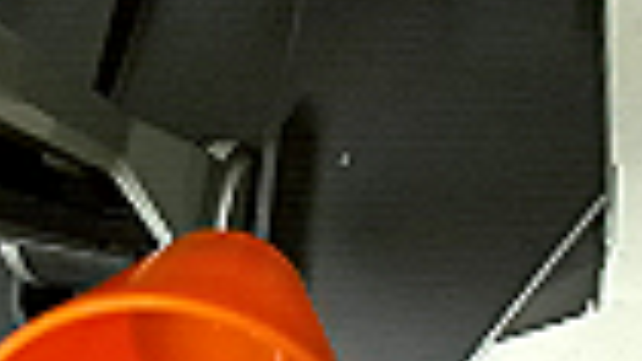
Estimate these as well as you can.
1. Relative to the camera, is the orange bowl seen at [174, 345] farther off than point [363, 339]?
No.
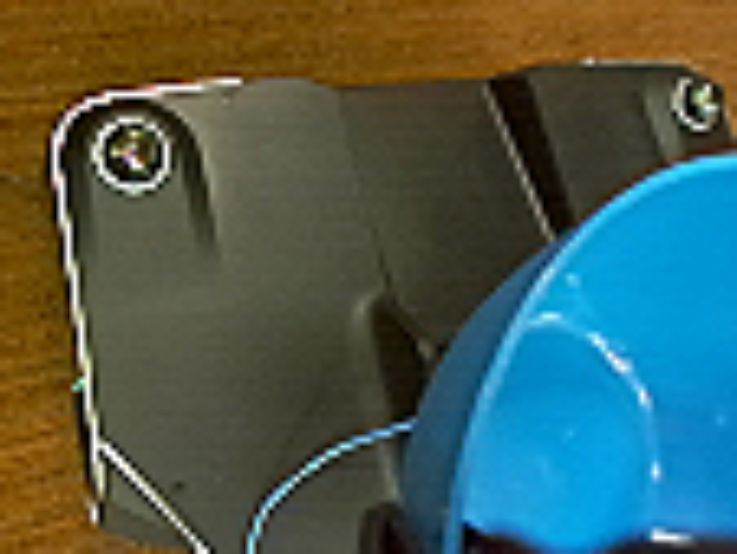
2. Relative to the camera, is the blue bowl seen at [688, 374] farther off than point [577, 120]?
No.
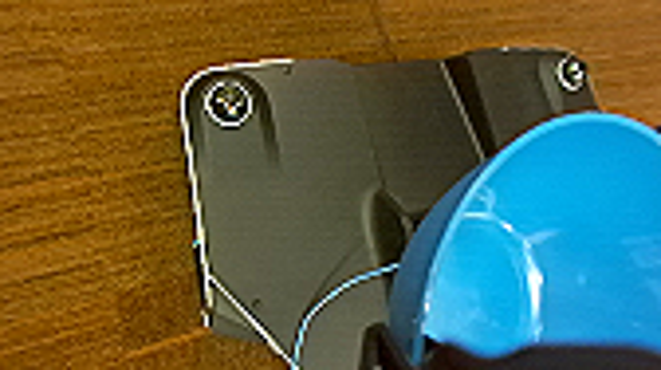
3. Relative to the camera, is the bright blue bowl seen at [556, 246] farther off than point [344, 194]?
No.
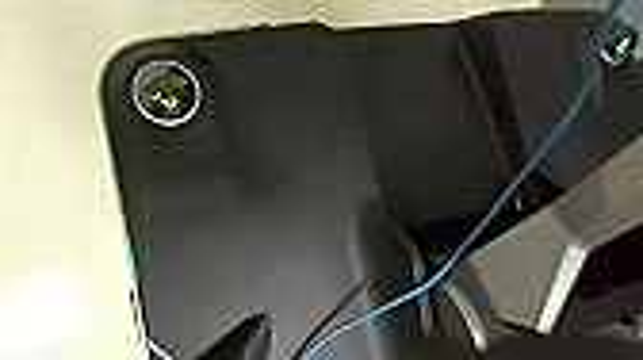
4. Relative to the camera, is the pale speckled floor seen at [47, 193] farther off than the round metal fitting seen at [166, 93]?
Yes.
